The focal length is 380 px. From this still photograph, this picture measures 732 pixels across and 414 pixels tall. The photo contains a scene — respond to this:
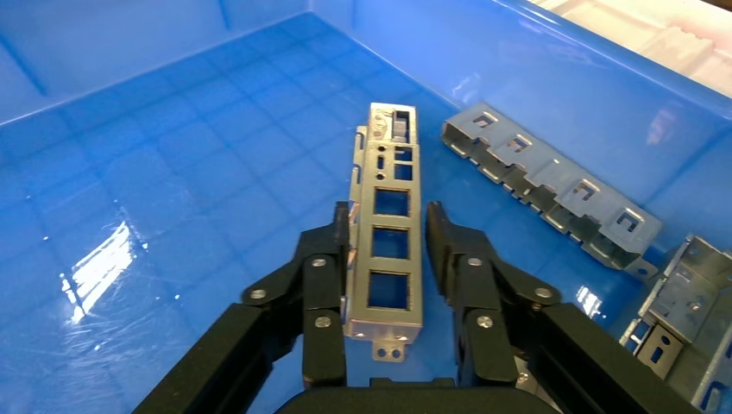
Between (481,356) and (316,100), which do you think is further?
(316,100)

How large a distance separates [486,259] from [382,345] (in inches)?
2.31

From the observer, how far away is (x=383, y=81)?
0.853ft

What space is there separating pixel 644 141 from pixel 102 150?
283 millimetres

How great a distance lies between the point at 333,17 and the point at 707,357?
30.1 centimetres

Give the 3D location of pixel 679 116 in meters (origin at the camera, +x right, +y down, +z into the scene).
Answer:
(0.135, -0.041, 0.161)

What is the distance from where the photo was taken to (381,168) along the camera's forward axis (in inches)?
7.38

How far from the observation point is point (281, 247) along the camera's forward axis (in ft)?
0.598

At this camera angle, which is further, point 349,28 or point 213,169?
point 349,28

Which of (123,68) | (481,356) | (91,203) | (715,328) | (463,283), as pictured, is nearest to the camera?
(481,356)

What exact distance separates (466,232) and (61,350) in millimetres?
169

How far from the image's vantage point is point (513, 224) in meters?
0.197

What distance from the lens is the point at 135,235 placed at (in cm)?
18.2

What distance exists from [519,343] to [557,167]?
12.3 centimetres

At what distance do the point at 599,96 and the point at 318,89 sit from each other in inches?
6.41

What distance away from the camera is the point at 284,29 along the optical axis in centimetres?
28.8

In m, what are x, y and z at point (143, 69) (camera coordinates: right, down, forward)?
(-0.149, -0.095, 0.249)

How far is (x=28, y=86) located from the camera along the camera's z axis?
0.215 m

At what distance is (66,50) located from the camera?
0.216 m

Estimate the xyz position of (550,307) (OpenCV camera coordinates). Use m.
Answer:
(0.050, 0.026, 0.102)

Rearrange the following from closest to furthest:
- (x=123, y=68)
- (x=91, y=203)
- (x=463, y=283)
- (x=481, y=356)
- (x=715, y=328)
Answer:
1. (x=481, y=356)
2. (x=463, y=283)
3. (x=715, y=328)
4. (x=91, y=203)
5. (x=123, y=68)

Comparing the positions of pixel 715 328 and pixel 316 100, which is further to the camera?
pixel 316 100

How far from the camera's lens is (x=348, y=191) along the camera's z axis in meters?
0.204
